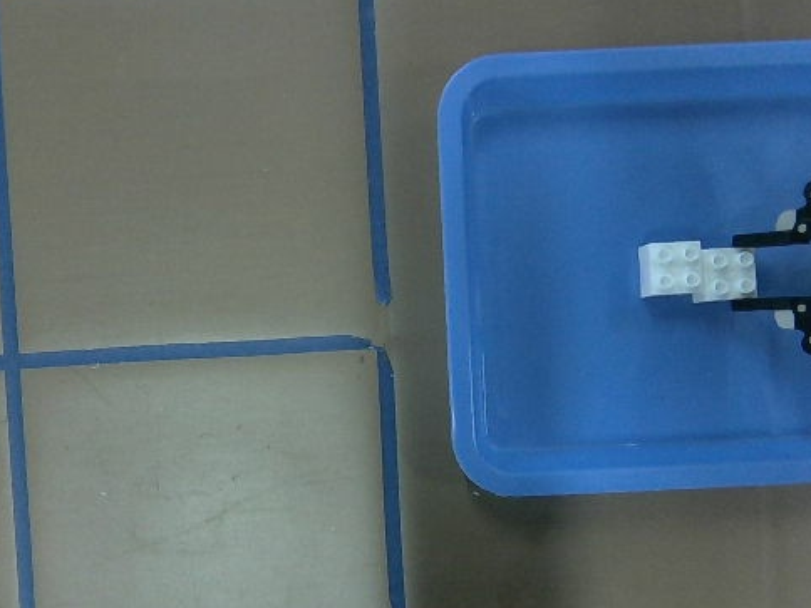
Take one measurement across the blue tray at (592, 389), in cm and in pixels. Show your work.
Physical size ≈ 26.3 cm
Edges: (659, 49), (678, 486)
Apparent size = sqrt((678 - 659)^2 + (486 - 49)^2) = 437 px
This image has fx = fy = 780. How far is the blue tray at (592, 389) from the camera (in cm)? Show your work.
Distance = focal length * physical size / apparent size = 780 * 26.3 / 437 = 46.9 cm
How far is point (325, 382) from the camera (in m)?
0.504
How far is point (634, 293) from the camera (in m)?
0.495
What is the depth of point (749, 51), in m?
0.462
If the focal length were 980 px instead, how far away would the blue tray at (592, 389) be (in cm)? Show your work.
Distance = focal length * physical size / apparent size = 980 * 26.3 / 437 = 59.0 cm
